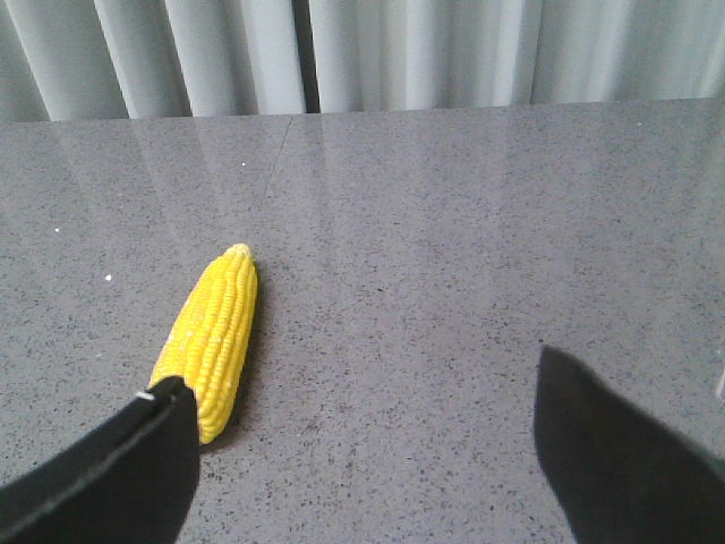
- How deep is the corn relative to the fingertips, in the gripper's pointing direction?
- about 20.8 cm
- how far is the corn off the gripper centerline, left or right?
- left by 9.5 cm
